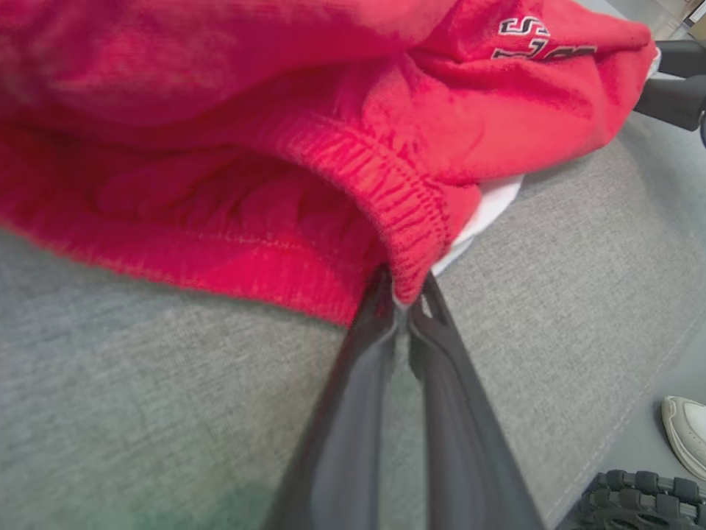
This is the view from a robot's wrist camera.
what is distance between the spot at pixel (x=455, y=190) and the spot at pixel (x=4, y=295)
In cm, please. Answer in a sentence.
In the real scene, the spot at pixel (x=455, y=190) and the spot at pixel (x=4, y=295) are separated by 11.2 centimeters, point to point.
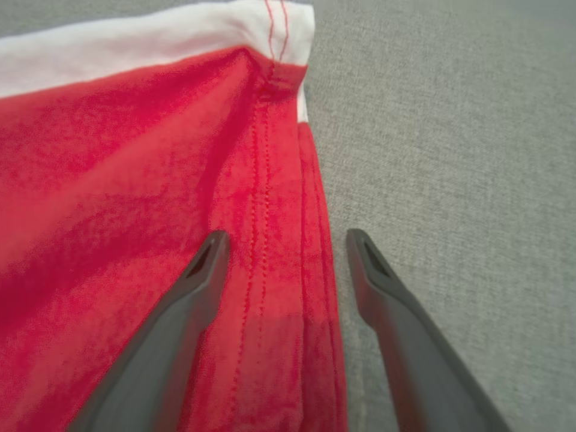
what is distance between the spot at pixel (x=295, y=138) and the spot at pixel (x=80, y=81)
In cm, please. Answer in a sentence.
In the real scene, the spot at pixel (x=295, y=138) and the spot at pixel (x=80, y=81) are separated by 10.3 centimeters, point to point.
